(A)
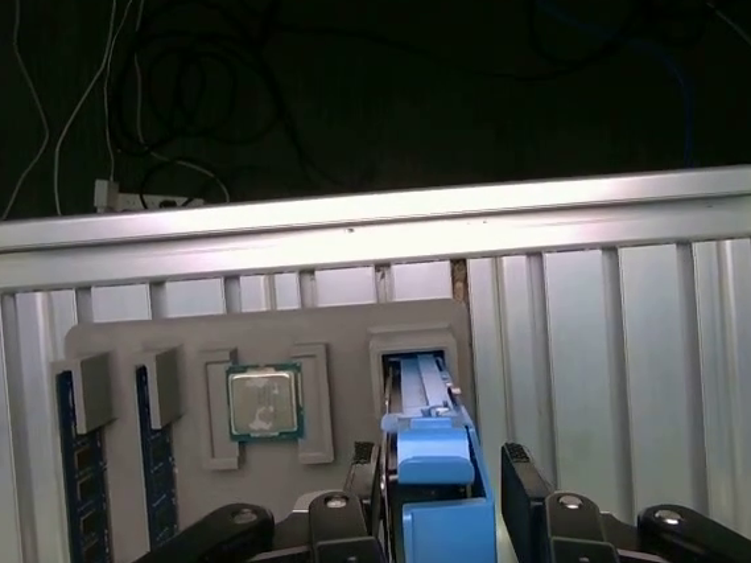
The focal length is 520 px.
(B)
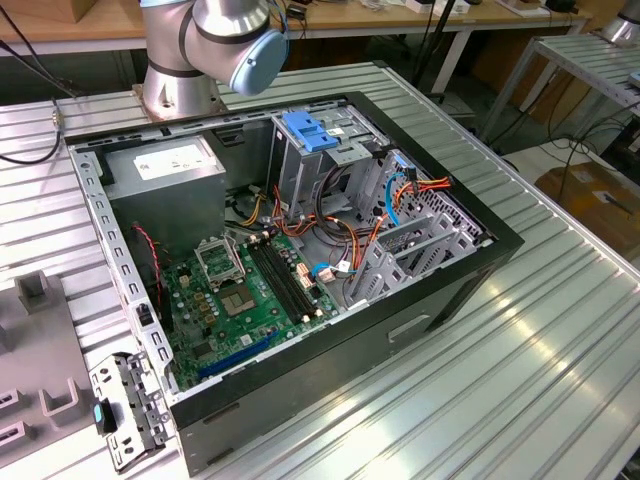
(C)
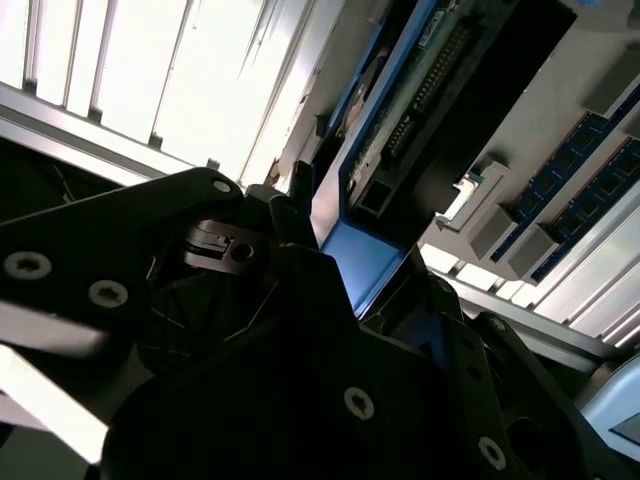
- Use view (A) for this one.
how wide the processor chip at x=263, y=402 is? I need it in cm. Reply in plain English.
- Just about 3.6 centimetres.
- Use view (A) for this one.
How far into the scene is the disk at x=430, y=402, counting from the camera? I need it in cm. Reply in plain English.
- Roughly 16.1 centimetres.
